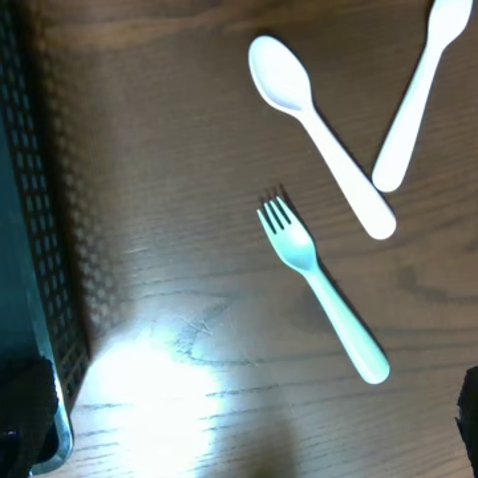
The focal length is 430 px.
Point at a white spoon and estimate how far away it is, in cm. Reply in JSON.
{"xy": [279, 75], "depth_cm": 28.2}
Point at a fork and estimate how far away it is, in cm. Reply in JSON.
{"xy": [291, 240], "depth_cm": 30.0}
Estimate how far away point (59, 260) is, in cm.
27.4
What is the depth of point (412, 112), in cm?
29.5
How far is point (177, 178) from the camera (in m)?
0.294
